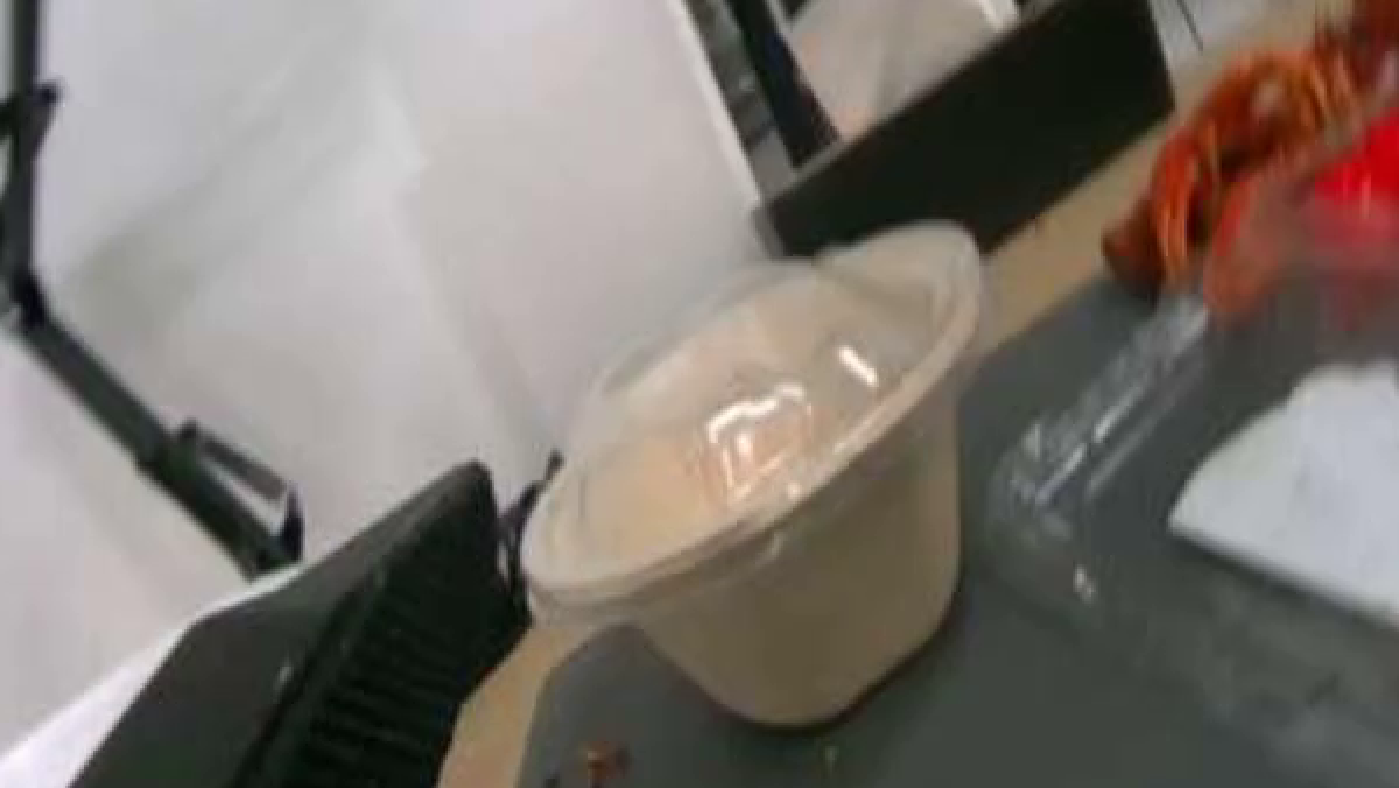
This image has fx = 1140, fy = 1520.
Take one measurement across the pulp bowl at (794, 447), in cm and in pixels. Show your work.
Real span ≈ 14.0 cm
Edges: (685, 675), (899, 230)
Span in pixels = sqrt((899 - 685)^2 + (675 - 230)^2) = 494 px
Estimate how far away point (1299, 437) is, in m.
0.28
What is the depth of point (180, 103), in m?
0.63
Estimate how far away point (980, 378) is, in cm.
45.8
